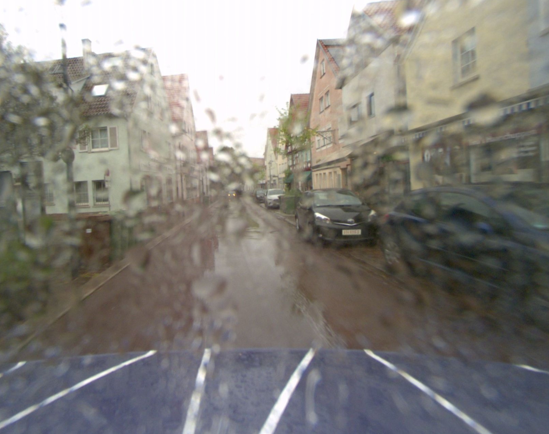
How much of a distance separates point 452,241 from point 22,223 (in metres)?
10.2

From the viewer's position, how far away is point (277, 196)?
2468 centimetres

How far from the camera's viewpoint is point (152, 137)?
19.4 metres

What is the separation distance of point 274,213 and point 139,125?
10.4 meters

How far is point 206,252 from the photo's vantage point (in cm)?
831

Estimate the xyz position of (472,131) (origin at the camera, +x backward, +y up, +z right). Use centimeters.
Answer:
(-1062, 261, 570)

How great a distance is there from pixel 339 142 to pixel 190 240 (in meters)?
16.8

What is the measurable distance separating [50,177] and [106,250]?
14.0 metres

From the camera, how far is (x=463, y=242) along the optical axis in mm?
4607

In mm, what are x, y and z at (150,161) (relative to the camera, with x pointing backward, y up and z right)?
(-18789, 3608, -8099)

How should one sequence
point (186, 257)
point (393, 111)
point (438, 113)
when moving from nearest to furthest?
1. point (186, 257)
2. point (438, 113)
3. point (393, 111)

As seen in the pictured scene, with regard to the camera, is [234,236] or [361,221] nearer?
[361,221]

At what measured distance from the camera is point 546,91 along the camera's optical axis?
7651 millimetres

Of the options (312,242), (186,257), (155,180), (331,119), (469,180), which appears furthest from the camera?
(331,119)

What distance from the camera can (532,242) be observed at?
381cm

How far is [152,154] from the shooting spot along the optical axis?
19378mm

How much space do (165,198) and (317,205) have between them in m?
15.6

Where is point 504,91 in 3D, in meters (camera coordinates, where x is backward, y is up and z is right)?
(-9.62, 3.42, 5.96)

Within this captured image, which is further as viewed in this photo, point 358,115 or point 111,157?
point 358,115

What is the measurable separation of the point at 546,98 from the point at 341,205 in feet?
16.0

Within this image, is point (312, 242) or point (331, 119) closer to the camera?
point (312, 242)

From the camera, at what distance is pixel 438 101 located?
12.2m

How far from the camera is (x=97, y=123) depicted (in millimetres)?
15744
